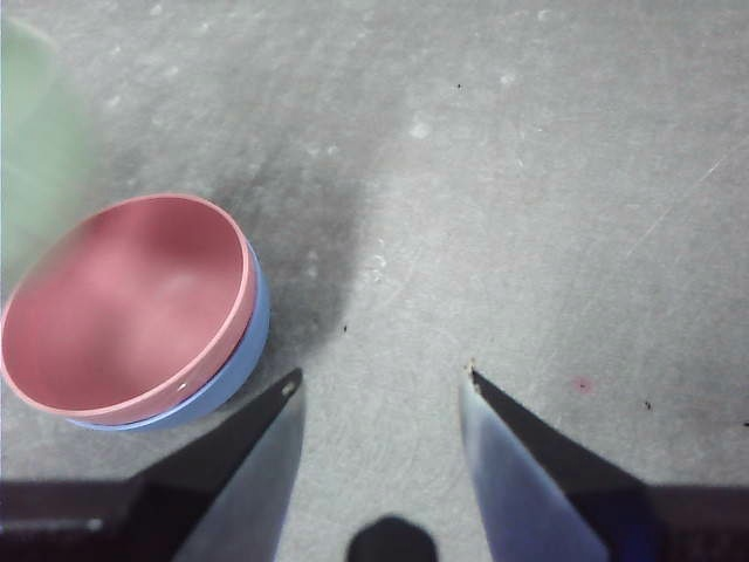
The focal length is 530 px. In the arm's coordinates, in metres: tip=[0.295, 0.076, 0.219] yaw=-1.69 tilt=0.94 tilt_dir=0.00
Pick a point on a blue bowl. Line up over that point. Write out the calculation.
Blue bowl: pixel (225, 383)
Spot straight below the gripper: (433, 511)
Gap right in the picture ~ -0.107 m
Gap up in the picture ~ 0.055 m
Picture right, in the arm's axes = (cos(yaw), sin(yaw)) = (cos(-1.69), sin(-1.69)) = (-0.119, -0.993)
Picture up, in the arm's axes = (-sin(yaw), cos(yaw)) = (0.993, -0.119)
Move = gap right * picture right + gap up * picture up = -0.107 * (-0.119, -0.993) + 0.055 * (0.993, -0.119) = (0.067, 0.100) m
New position = tip + move = (0.295, 0.076) + (0.067, 0.100) = (0.362, 0.176) m
Length of the move = sqrt(0.067**2 + 0.100**2) = 0.120 m
Lined up before moving (within 0.02 m)? 0.120 >= 0.02, so no
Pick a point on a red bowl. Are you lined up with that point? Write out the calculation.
Red bowl: pixel (134, 310)
Spot straight below the gripper: (433, 511)
Gap right in the picture ~ -0.205 m
Gap up in the picture ~ 0.129 m
Picture right, in the arm's axes = (cos(yaw), sin(yaw)) = (cos(-1.69), sin(-1.69)) = (-0.119, -0.993)
Picture up, in the arm's axes = (-sin(yaw), cos(yaw)) = (0.993, -0.119)
Move = gap right * picture right + gap up * picture up = -0.205 * (-0.119, -0.993) + 0.129 * (0.993, -0.119) = (0.152, 0.188) m
New position = tip + move = (0.295, 0.076) + (0.152, 0.188) = (0.447, 0.264) m
Length of the move = sqrt(0.152**2 + 0.188**2) = 0.242 m
Lined up (within 0.02 m)? 0.242 >= 0.02, so no
